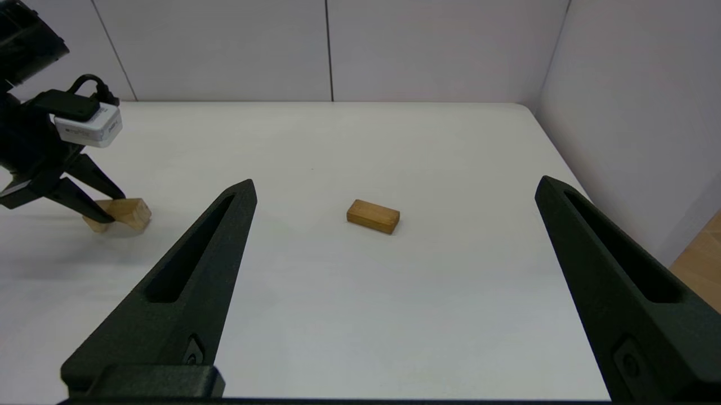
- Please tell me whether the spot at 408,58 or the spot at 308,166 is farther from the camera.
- the spot at 408,58
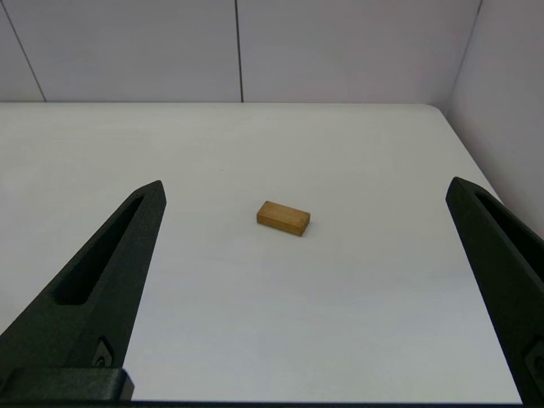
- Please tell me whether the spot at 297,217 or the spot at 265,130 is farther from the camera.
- the spot at 265,130
